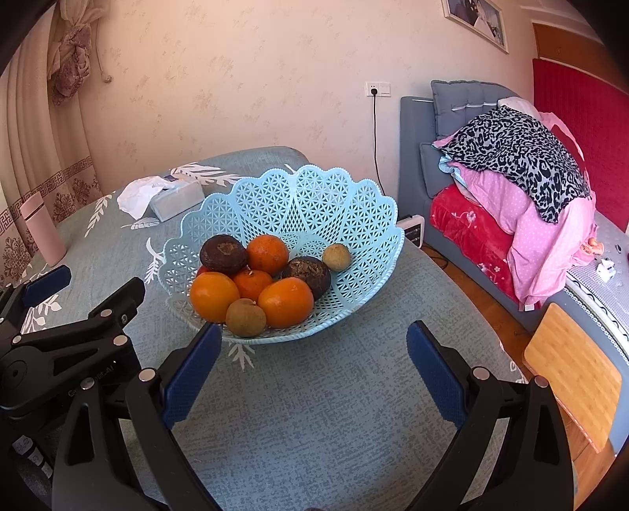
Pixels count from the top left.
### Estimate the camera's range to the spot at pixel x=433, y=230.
1298mm

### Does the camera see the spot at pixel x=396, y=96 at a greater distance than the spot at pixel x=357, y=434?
yep

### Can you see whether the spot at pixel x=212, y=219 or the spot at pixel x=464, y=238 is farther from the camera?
the spot at pixel x=464, y=238

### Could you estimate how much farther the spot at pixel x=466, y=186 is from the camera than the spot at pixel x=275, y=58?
190mm

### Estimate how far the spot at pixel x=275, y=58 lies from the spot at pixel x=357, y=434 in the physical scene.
1290mm

